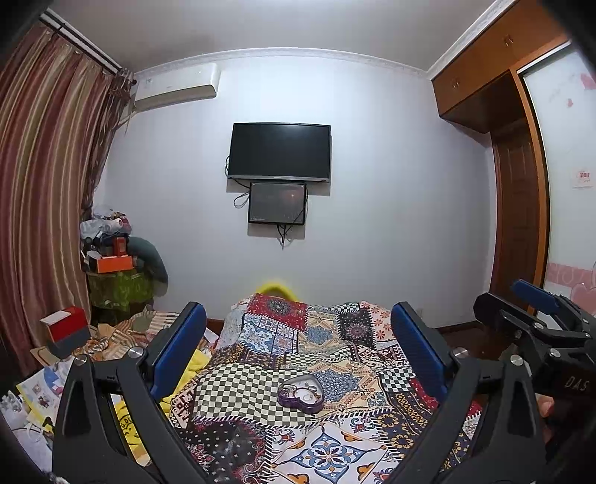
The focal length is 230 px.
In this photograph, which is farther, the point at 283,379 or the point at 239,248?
the point at 239,248

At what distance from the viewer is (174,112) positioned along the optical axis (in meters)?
1.56

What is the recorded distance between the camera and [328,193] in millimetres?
1640

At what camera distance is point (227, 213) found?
163.2 centimetres

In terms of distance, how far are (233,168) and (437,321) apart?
218.2 centimetres

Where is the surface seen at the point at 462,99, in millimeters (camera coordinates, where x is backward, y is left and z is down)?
(-1226, -1319, -1137)

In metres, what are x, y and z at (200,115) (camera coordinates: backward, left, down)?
(-1.569, 0.812, -1.029)

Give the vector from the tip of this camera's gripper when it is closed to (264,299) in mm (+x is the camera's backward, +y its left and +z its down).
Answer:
(-855, 151, 228)

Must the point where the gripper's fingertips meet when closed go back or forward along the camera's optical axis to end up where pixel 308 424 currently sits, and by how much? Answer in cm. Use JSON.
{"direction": "forward", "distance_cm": 20.8}

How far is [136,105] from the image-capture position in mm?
1492

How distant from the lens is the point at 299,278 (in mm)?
1684

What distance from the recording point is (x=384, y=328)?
0.86 m

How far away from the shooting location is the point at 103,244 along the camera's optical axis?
3.911ft

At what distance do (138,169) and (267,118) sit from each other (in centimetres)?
120.0

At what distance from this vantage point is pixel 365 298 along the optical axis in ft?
5.62

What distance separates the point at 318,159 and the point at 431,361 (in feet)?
5.25

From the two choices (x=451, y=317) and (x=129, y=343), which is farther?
(x=451, y=317)

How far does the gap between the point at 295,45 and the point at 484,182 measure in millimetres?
2207

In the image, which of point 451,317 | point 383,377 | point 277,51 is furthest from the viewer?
point 451,317

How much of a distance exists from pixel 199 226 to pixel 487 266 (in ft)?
8.81

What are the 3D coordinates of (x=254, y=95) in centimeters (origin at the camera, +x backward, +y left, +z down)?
(-157.1, 35.6, -117.3)

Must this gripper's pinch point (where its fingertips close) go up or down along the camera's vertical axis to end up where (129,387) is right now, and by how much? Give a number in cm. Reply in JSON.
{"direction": "down", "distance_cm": 1.7}

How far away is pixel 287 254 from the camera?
1.67 meters

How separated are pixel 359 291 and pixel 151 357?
5.748ft

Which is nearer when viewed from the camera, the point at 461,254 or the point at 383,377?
the point at 383,377

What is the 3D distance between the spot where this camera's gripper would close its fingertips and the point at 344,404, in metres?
0.40

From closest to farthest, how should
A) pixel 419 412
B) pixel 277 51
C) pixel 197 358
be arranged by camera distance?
1. pixel 419 412
2. pixel 197 358
3. pixel 277 51
